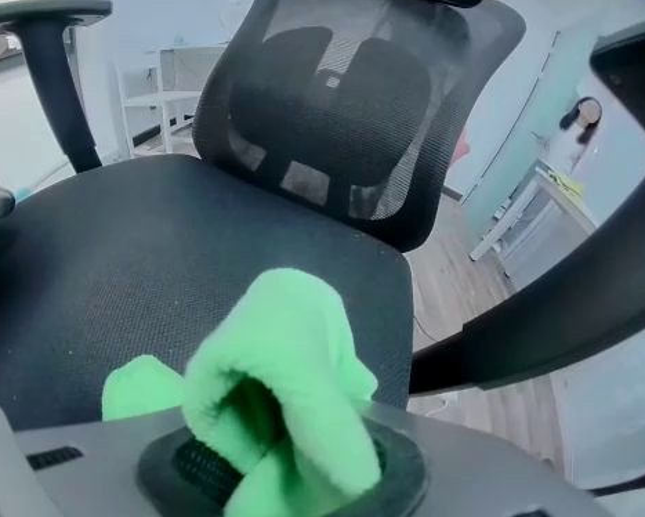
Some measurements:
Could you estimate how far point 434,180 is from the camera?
28.2 cm
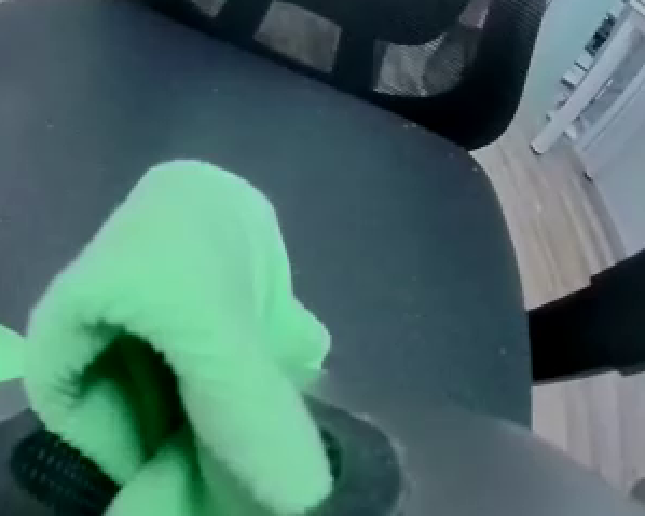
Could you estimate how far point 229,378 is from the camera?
6.1 cm
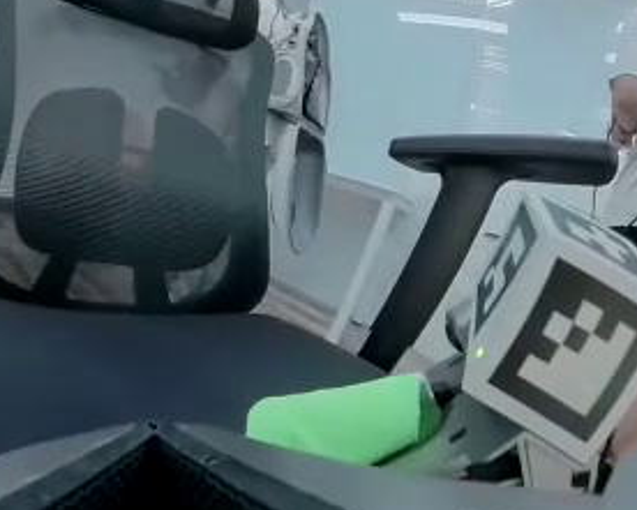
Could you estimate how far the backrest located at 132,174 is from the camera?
41.2 cm
